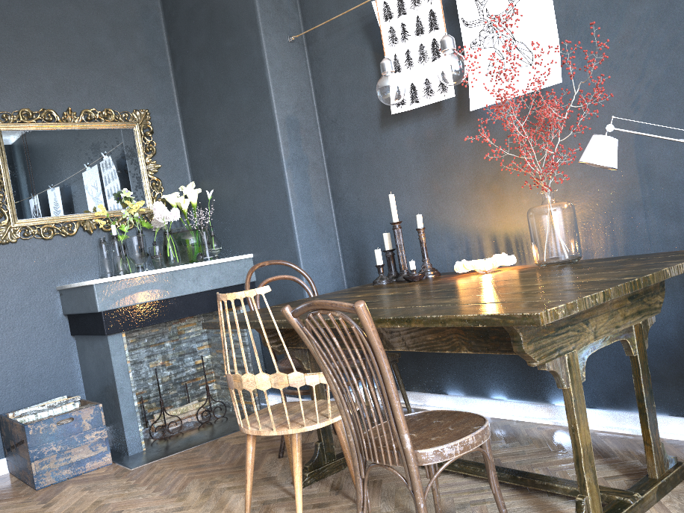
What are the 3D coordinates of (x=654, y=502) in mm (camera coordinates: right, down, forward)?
(954, 752, 2009)

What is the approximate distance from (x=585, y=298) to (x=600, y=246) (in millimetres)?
1184

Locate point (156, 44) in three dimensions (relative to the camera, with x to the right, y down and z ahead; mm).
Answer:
(-1255, -1434, 4496)

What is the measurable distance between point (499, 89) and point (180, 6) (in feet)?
9.04

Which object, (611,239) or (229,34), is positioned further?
(229,34)

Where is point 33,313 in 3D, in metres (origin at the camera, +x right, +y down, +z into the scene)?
(-1.79, 0.33, 3.86)

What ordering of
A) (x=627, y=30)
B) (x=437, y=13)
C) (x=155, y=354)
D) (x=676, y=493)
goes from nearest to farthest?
(x=676, y=493) < (x=627, y=30) < (x=437, y=13) < (x=155, y=354)

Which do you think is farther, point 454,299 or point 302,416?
point 302,416

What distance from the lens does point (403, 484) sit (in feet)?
8.25

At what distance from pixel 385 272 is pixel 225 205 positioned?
124cm

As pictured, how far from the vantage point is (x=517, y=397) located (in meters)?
3.08

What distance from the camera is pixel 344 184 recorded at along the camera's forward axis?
381 centimetres

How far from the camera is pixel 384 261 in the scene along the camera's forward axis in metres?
3.65

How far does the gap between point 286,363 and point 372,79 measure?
61.6 inches

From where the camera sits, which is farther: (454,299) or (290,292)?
(290,292)

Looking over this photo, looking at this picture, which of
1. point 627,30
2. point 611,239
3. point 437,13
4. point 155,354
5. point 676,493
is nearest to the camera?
point 676,493

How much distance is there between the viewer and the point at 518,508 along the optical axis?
2.15 meters

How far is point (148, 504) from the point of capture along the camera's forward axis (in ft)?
9.14

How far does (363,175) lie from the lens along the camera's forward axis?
3.68 metres

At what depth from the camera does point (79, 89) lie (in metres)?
4.14

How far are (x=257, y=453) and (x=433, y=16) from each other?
7.32 ft

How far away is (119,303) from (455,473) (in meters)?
2.01

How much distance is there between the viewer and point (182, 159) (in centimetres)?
454
